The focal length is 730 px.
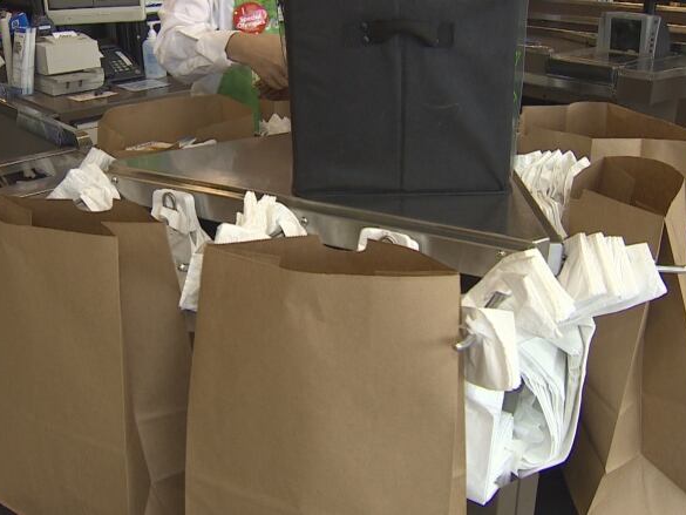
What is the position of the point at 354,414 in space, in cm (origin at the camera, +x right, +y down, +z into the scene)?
(1, 16, 75)

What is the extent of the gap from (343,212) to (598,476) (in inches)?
20.2

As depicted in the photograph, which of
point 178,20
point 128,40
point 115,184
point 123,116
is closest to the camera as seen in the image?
point 115,184

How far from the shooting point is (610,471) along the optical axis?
1024 mm

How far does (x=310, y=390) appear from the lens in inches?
29.5

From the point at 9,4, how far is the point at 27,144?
84.0 inches

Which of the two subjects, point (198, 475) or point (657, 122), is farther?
point (657, 122)

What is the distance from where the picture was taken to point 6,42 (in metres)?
3.23

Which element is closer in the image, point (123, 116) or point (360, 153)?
point (360, 153)

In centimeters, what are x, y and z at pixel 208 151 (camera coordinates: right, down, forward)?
(-25, -19, 133)

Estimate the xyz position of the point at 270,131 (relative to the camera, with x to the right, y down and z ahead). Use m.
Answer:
(-0.16, -0.28, 1.63)

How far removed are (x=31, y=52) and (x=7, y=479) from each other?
2634 mm

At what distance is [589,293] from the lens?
0.84 metres

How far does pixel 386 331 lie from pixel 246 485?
0.25 m

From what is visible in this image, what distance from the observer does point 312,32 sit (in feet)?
3.17

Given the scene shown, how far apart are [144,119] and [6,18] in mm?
2095

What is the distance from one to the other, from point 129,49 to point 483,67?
323cm

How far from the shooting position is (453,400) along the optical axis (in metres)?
0.74

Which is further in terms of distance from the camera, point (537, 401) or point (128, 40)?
point (128, 40)

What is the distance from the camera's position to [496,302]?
0.81 meters

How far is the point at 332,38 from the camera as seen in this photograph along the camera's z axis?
0.96 meters

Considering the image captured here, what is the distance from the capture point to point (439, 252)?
3.20 ft

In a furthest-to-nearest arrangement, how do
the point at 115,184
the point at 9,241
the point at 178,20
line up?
the point at 178,20
the point at 115,184
the point at 9,241
